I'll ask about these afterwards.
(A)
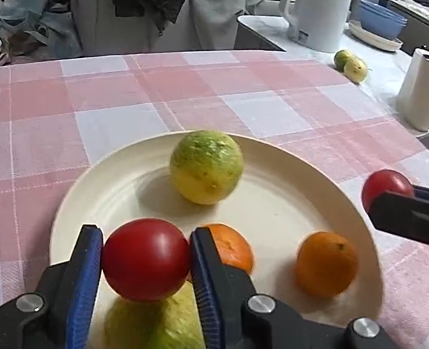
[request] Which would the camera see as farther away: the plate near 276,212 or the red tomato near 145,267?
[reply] the plate
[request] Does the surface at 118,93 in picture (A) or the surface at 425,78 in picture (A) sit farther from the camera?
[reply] the surface at 425,78 in picture (A)
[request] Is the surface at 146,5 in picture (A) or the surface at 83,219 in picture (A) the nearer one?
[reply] the surface at 83,219 in picture (A)
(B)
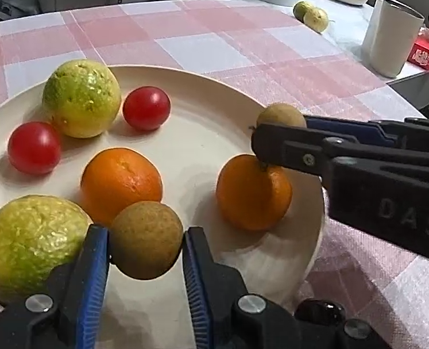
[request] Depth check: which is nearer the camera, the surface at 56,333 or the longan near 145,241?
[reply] the surface at 56,333
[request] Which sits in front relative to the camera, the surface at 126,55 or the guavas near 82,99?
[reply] the guavas near 82,99
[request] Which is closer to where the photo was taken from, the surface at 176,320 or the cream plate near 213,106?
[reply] the surface at 176,320
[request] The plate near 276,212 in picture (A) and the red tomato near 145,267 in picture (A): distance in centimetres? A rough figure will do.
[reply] 20cm
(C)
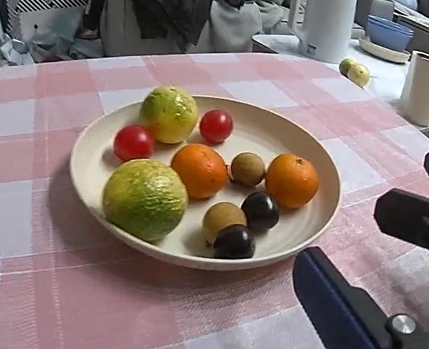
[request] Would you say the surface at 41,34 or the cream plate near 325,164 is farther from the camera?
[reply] the surface at 41,34
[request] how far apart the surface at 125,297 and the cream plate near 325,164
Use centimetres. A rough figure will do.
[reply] 21cm
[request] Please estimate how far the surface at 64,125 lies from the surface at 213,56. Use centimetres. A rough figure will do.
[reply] 33cm
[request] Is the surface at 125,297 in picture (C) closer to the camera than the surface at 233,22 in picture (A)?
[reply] yes
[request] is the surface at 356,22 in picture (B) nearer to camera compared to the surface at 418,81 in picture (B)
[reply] no
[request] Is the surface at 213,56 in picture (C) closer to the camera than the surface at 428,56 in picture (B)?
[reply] yes
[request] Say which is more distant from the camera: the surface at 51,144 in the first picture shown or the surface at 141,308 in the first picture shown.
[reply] the surface at 51,144 in the first picture shown
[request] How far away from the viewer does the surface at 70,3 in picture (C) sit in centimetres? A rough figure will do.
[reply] 171cm
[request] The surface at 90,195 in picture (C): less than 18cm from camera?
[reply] no
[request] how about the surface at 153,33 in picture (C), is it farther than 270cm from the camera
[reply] no
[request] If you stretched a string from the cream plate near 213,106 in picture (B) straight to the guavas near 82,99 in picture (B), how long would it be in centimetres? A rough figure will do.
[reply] 11cm
